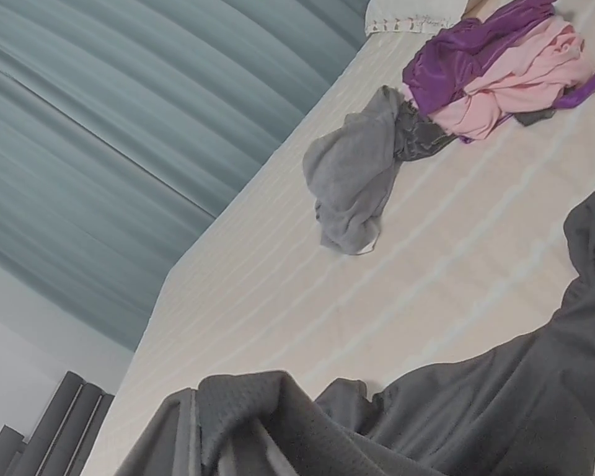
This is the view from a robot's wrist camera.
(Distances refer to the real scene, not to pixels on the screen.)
- measured distance pixel (476, 181) to pixel (101, 33): 1.73 meters.
- pixel (476, 181) z distance from camera: 0.40 meters.
- distance camera to pixel (341, 308): 0.47 meters.
- measured depth of pixel (372, 416): 0.28 meters.
